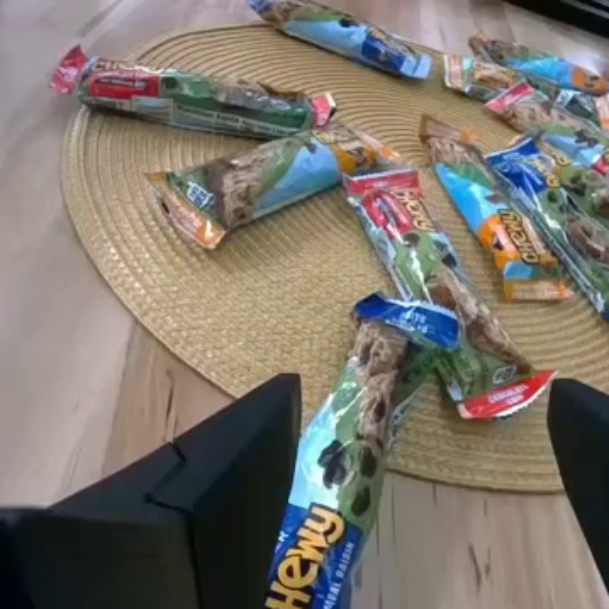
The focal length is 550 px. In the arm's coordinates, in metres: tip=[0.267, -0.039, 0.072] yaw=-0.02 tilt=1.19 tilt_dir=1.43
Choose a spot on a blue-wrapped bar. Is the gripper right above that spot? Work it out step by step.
Blue-wrapped bar: pixel (360, 433)
Spot straight below the gripper: (362, 532)
Error right in the picture ≈ -0.003 m
Error up in the picture ≈ 0.028 m
Picture right, in the arm's axes = (cos(yaw), sin(yaw)) = (cos(-0.02), sin(-0.02)) = (1.000, -0.020)
Picture up, in the arm's axes = (-sin(yaw), cos(yaw)) = (0.020, 1.000)
Move = error right × picture right + error up × picture up = -0.003 × (1.000, -0.020) + 0.028 × (0.020, 1.000) = (-0.002, 0.028) m
New position = tip + move = (0.267, -0.039) + (-0.002, 0.028) = (0.265, -0.011) m
Distance to move = √((-0.002)² + 0.028²) = 0.028 m
Lined up (within 0.02 m)? 0.028 ≥ 0.02, so no
